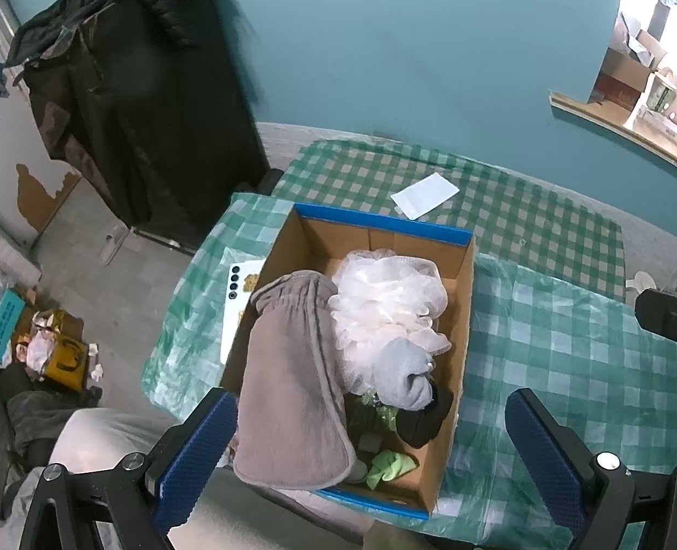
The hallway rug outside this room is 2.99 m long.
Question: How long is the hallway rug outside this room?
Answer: The hallway rug is 2.99 m long.

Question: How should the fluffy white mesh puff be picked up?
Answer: Gently, by pinching its netting

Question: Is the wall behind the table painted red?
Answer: No, the wall is blue.

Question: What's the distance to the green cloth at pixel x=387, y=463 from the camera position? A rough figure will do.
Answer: approx. 31cm

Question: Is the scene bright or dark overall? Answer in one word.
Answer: Bright

